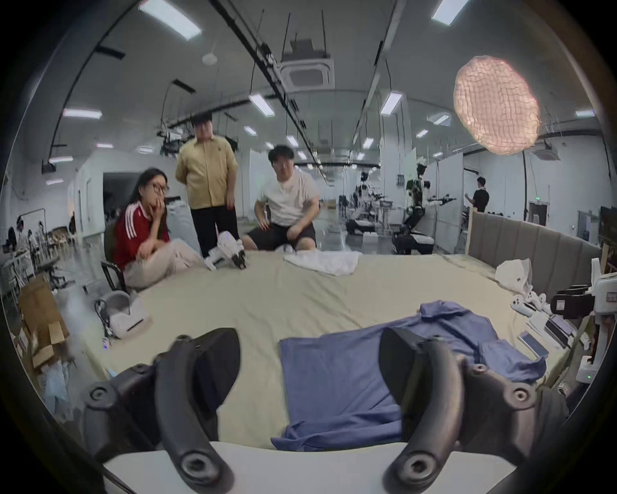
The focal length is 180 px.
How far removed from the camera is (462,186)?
2.114 meters

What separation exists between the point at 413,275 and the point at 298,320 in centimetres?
65.3

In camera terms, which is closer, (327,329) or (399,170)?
(327,329)

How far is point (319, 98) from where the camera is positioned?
205.13 inches

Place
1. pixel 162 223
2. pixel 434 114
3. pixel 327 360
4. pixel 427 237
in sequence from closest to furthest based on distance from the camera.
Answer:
pixel 327 360, pixel 162 223, pixel 427 237, pixel 434 114

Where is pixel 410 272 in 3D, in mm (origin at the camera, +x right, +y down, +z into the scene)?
(539, 134, 871)

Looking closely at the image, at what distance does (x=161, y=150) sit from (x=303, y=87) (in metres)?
5.684

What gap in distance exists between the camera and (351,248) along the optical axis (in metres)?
3.297

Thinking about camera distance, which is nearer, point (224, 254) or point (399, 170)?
point (224, 254)

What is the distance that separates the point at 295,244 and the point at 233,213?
743 mm

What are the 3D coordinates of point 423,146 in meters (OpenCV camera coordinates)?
(4.606, -4.038, 5.648)

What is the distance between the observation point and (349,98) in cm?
504.7

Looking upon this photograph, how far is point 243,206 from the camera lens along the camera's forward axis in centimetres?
686.6

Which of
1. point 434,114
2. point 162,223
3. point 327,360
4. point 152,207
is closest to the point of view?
point 327,360

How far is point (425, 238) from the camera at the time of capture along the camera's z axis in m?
2.568

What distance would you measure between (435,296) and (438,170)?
11.609ft

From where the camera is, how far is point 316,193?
1.667 meters

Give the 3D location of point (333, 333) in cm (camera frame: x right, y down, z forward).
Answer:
(6.7, 23.7, 46.6)

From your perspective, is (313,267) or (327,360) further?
(313,267)

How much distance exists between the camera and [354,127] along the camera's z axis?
6375 millimetres

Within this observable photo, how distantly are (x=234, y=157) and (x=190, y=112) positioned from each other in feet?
20.743

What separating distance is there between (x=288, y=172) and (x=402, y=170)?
17.728 feet

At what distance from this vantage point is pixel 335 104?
547.7 centimetres
